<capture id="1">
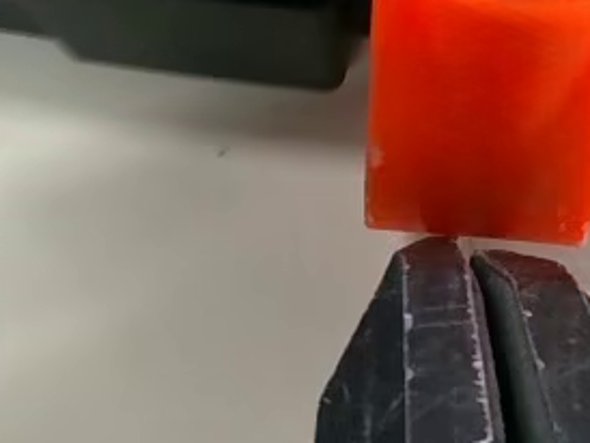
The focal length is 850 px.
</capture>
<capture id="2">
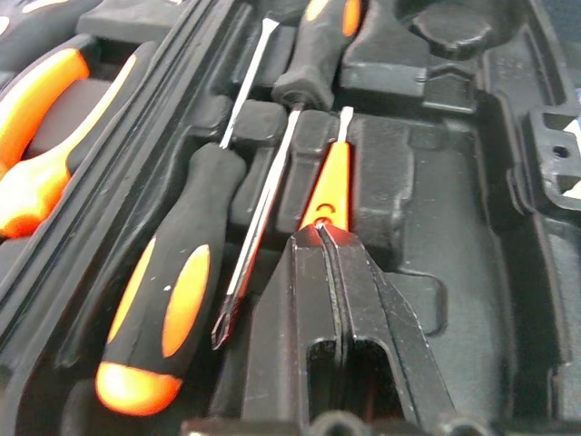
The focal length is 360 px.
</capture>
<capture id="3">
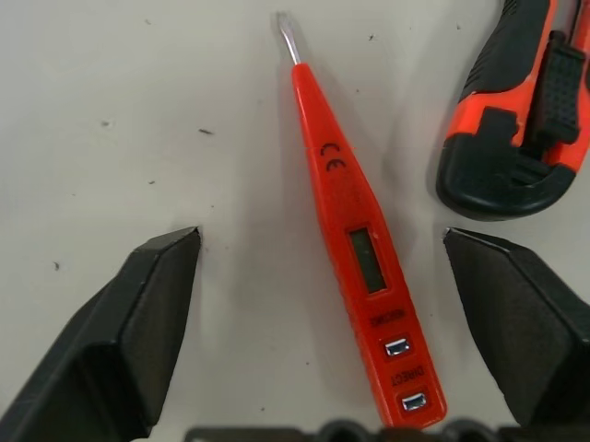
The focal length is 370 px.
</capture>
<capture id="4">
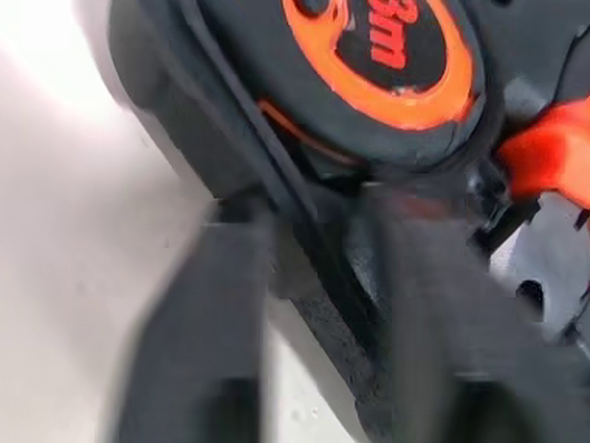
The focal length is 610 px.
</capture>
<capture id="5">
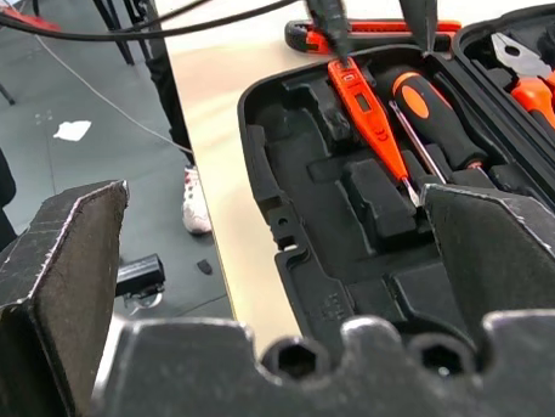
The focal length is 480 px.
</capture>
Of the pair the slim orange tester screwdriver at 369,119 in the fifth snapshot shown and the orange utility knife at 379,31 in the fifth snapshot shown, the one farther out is the orange utility knife.
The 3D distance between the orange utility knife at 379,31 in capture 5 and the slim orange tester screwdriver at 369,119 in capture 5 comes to 127 millimeters.
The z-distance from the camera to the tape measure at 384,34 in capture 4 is 116 millimeters.
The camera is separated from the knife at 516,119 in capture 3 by 97 millimeters.
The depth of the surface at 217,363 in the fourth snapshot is 64 millimeters.
